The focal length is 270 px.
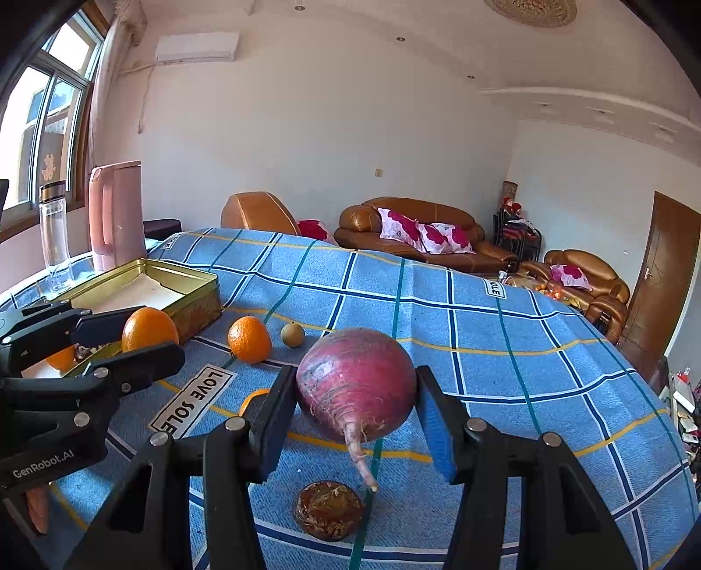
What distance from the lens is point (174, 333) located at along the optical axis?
12.2 cm

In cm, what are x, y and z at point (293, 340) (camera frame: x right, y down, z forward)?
(-6.3, 4.0, 27.8)

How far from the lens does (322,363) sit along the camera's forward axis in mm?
100

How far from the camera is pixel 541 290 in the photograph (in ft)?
5.090

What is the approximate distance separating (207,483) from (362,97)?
3.123 meters

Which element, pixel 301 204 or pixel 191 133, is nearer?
pixel 191 133

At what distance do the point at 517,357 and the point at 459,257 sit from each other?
8.223ft

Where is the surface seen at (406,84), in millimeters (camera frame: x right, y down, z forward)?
(619, -2539, 2339)

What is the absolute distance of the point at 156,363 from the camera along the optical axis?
99 mm

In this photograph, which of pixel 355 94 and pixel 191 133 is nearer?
pixel 191 133

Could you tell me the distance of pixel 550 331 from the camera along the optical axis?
0.313 metres

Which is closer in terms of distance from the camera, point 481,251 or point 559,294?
point 559,294

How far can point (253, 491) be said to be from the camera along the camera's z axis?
0.430 feet

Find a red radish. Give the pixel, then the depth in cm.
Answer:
(356, 390), 9.2 cm

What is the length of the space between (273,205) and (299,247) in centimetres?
108.3

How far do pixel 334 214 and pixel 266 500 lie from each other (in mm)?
2815

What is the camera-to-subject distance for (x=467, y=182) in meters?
3.311

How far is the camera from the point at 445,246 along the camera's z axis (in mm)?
2566
